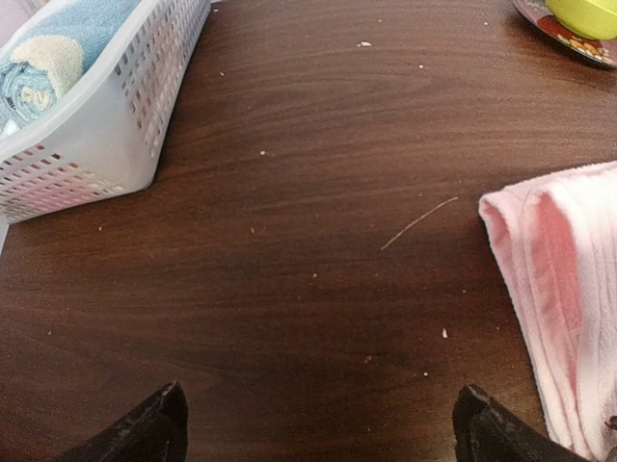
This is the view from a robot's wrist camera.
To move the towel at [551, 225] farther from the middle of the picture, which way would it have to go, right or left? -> right
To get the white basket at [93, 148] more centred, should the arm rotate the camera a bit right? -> no
